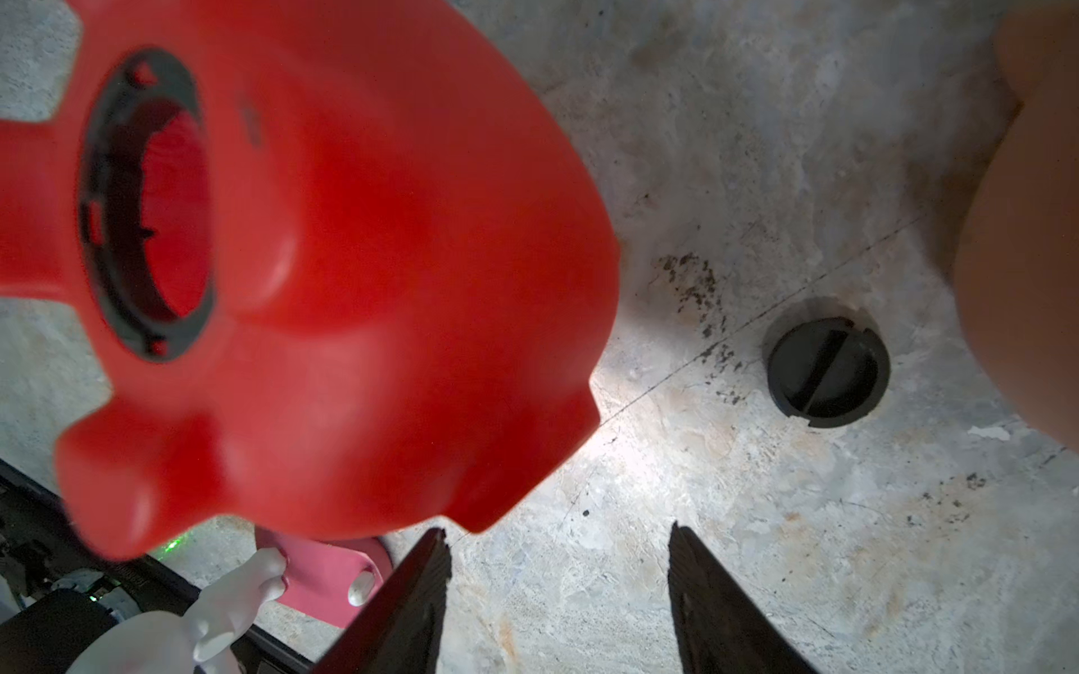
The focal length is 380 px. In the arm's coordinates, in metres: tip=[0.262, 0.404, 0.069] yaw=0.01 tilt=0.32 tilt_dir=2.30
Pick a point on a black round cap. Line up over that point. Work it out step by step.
Black round cap: at (829, 368)
Spot straight below the gripper: (583, 431)
Error right in the image ≈ 0.081 m
Error up in the image ≈ 0.032 m
Image right, in the arm's axes = (cos(yaw), sin(yaw)) = (cos(0.01), sin(0.01)) = (1.000, 0.010)
Image up, in the arm's axes = (-sin(yaw), cos(yaw)) = (-0.010, 1.000)
Move = error right × image right + error up × image up = 0.081 × (1.000, 0.010) + 0.032 × (-0.010, 1.000) = (0.081, 0.033) m
Target = tip + move = (0.262, 0.404) + (0.081, 0.033) = (0.343, 0.437) m
Distance to move = √(0.081² + 0.033²) = 0.087 m
Already lined up (within 0.02 m)? 0.087 ≥ 0.02, so no
